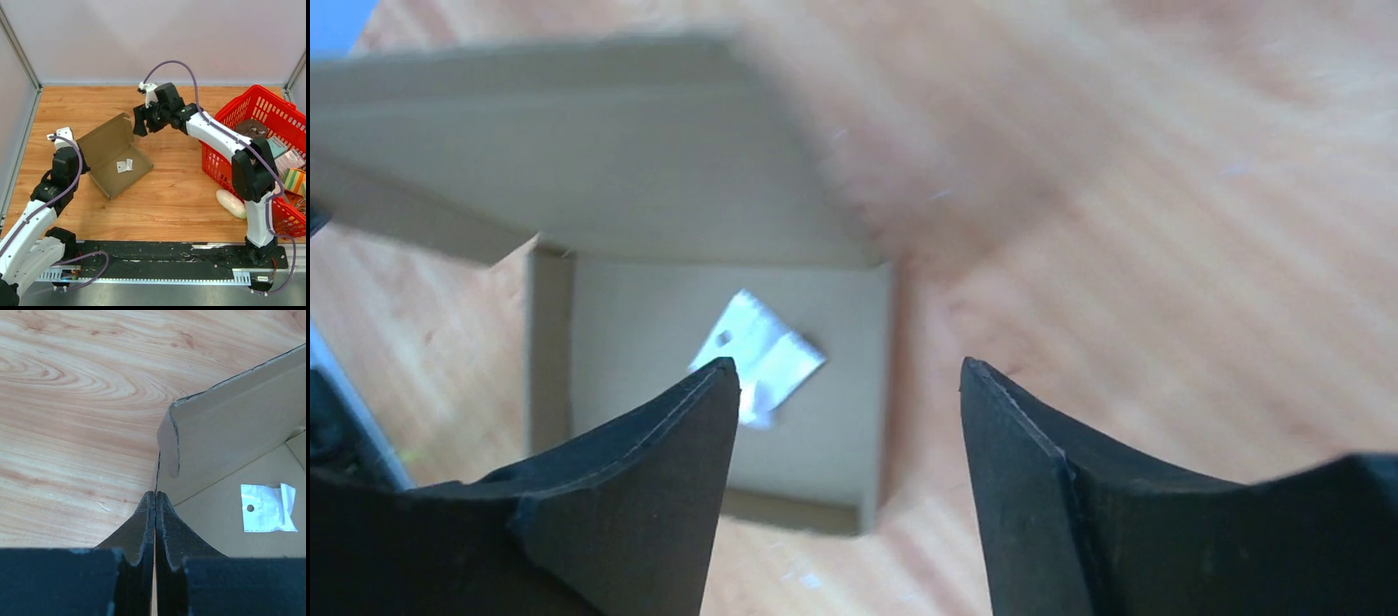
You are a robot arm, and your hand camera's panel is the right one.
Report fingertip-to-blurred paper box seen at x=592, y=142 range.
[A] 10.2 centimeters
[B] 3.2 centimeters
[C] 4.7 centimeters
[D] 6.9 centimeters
A
